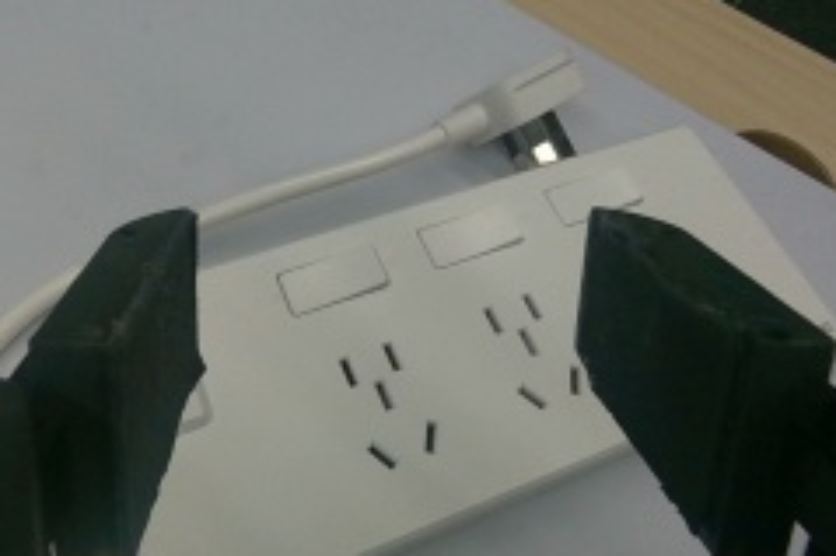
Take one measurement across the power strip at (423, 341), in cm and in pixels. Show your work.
Actual span ≈ 8.3 cm
Edge pixels: (371, 219), (492, 502)
Span in the image = √((492 - 371)² + (502 - 219)²) = 308 px
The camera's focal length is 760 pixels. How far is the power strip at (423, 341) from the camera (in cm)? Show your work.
Depth = focal length · actual span / span in the image = 760 · 8.3 / 308 = 20.5 cm
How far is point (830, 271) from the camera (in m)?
0.257
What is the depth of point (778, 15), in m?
1.252
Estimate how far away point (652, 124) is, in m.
0.285
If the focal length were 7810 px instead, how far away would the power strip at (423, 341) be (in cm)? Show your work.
Depth = focal length · actual span / span in the image = 7810 · 8.3 / 308 = 210.5 cm
